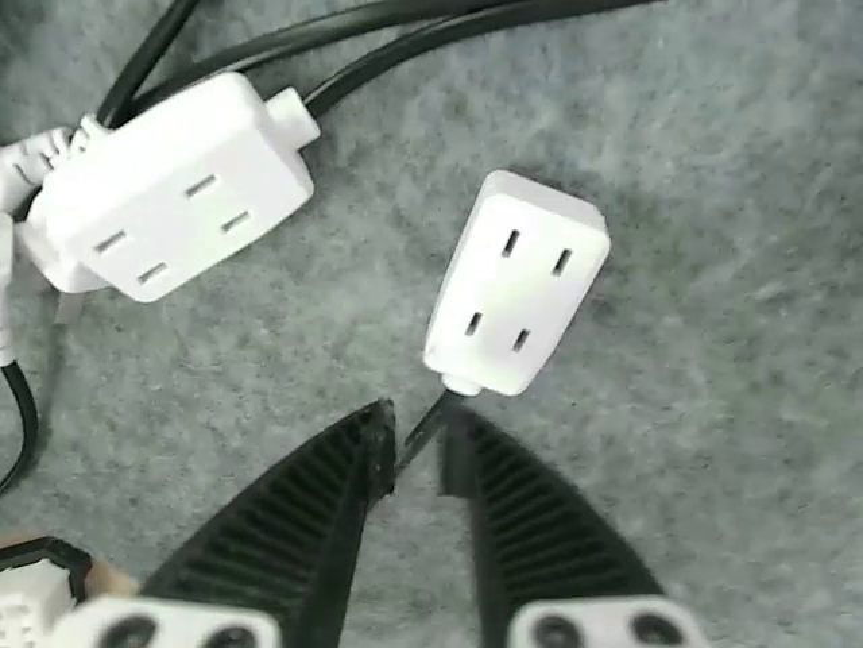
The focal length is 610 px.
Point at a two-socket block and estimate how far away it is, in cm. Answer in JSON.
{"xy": [519, 284], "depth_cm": 13.9}
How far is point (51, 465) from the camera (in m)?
0.189
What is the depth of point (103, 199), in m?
0.125
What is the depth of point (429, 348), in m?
0.150
